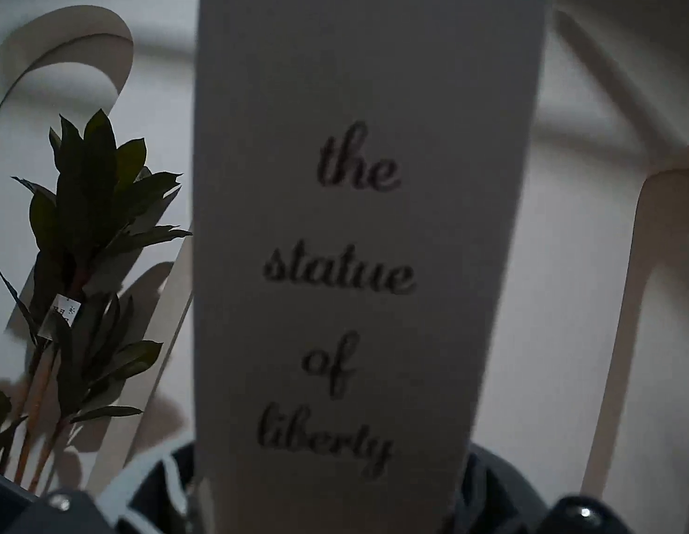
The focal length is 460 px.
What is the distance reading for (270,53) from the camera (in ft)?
0.20

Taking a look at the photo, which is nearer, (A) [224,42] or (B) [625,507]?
(A) [224,42]

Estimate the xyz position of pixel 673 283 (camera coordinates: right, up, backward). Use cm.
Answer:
(110.8, -4.8, -145.6)

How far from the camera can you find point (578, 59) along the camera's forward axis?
5.000 ft

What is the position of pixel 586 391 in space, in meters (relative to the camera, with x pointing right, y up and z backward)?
(0.657, -0.332, -1.188)

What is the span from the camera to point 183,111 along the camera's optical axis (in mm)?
1552

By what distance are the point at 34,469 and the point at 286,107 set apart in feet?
5.16

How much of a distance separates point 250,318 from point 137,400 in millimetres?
1528

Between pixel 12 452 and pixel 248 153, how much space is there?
1575mm

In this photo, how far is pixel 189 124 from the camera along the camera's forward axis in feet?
5.05

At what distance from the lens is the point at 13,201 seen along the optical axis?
171.6cm

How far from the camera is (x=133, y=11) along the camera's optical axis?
1732 mm

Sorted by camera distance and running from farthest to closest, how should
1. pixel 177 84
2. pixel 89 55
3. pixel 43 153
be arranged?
pixel 89 55 > pixel 43 153 > pixel 177 84

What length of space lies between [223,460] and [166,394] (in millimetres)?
1537

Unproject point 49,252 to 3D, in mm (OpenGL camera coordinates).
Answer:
(-797, 46, -1153)

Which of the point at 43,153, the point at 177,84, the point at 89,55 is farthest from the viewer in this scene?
the point at 89,55

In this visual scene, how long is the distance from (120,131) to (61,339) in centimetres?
78.0

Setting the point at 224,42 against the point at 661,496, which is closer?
the point at 224,42

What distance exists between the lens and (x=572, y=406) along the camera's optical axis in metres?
1.18

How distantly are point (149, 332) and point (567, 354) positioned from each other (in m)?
1.21

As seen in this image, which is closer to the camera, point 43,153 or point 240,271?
point 240,271

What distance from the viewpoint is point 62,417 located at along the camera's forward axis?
46.63 inches

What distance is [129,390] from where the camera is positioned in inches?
53.10
